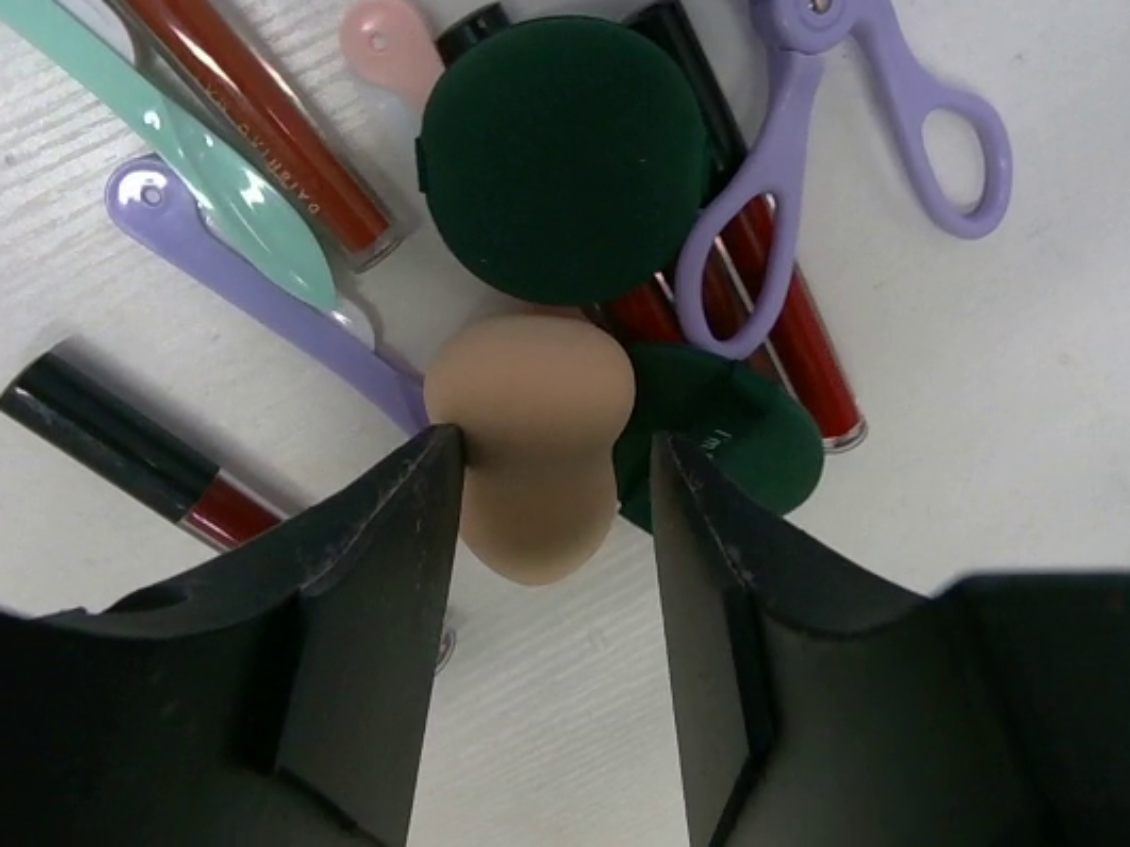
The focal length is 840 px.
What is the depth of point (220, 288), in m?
0.154
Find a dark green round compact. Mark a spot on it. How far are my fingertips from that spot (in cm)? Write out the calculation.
Where the fingertips would meet: pixel (556, 444), depth ≈ 14.9 cm
Dark green round compact: pixel (565, 145), depth ≈ 14.1 cm
Ahead = object depth − fingertip depth = 14.1 − 14.9 = -0.8 cm
Right of the fingertips ≈ 0.2 cm
Down from the fingertips ≈ -5.1 cm
Straight-line distance = √(ahead² + right² + down²) = √((-0.8)² + 0.2² + (-5.1)²) = 5.2 cm
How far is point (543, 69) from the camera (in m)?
0.136
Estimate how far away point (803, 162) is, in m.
0.156
